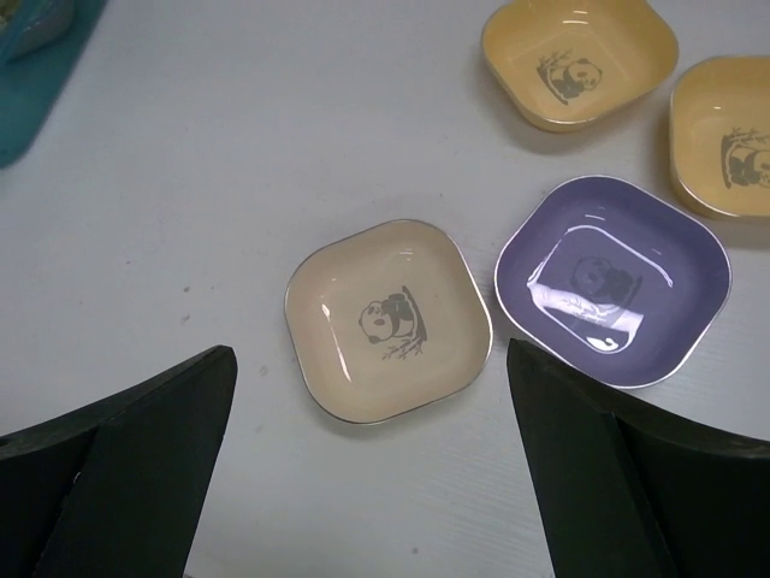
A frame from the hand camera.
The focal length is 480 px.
[request] If the purple plate near (610, 277) were nudged toward the picture's centre line, which way would it travel, right or left?
[reply] Left
[request] If I flick the yellow plate near (720, 99) sideways toward whichever left-or-right border of the image is closest, does it go left or right?
[reply] Right
[request] Viewed in portrait after an anticlockwise quarter-turn, does the purple plate near (610, 277) lie toward the bottom or top?
[reply] Top
